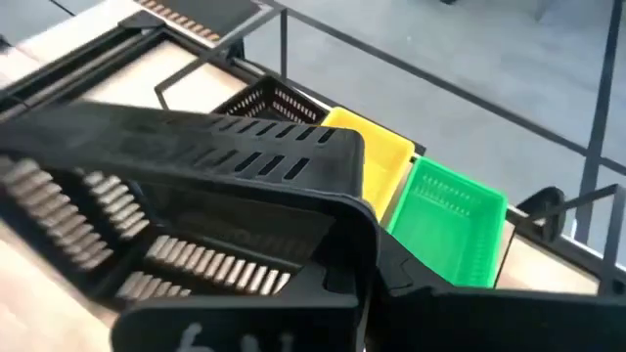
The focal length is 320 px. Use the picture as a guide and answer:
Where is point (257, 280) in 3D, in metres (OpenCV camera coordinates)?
(-0.030, 0.051, 0.160)

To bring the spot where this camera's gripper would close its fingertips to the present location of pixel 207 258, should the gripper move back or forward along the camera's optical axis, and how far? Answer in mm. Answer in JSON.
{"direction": "forward", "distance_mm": 60}

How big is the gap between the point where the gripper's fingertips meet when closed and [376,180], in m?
0.325

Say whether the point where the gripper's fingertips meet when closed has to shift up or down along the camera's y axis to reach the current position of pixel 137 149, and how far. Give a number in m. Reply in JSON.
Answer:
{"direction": "up", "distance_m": 0.028}

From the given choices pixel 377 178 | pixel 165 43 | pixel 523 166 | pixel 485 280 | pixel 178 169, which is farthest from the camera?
pixel 523 166

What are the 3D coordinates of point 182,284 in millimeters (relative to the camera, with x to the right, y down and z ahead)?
(-70, 54, 162)

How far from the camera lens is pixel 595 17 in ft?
8.470

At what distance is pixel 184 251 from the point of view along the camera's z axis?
173mm

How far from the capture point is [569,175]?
1690mm

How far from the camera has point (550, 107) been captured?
77.07 inches

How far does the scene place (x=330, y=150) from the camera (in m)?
0.101

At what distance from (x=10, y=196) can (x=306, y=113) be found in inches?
14.38

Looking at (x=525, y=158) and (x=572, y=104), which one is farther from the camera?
(x=572, y=104)

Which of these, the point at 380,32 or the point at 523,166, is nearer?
the point at 523,166

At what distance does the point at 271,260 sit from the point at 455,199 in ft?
1.147

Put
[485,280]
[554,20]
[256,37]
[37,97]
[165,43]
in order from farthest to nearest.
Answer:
[554,20], [256,37], [165,43], [37,97], [485,280]

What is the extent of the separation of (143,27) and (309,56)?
143.9cm

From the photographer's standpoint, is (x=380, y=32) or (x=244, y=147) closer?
(x=244, y=147)

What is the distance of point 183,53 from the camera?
604 mm

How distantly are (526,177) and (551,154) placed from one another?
265 millimetres

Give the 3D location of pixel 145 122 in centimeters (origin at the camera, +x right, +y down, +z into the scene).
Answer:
(-6.5, -2.1, 11.9)

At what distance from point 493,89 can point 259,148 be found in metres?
2.253

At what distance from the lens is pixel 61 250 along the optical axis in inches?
5.87

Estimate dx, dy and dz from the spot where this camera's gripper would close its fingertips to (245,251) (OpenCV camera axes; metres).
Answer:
(-0.049, 0.021, 0.062)

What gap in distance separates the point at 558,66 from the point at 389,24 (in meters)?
1.216

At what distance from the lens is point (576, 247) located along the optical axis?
0.445m

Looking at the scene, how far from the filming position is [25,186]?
133mm
